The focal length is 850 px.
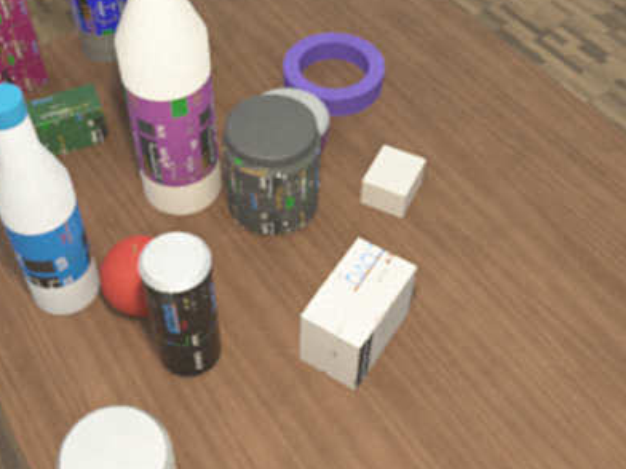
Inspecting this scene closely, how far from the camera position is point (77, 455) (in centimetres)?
62.3

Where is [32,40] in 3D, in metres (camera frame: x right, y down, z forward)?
(-0.296, -0.205, 0.870)

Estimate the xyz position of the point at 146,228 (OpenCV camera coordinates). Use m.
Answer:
(-0.158, -0.005, 0.796)

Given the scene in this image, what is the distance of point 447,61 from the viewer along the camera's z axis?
3.112 ft

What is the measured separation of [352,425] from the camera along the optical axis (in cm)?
68.2

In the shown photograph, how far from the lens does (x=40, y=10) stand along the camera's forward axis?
2.366 metres

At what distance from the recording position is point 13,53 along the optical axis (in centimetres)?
86.5

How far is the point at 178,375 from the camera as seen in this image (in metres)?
0.697

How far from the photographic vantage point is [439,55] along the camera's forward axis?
95.5 centimetres

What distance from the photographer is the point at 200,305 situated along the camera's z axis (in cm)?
62.5

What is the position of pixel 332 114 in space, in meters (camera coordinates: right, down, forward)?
(0.021, -0.127, 0.891)

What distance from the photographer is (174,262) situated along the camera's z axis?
0.609 metres
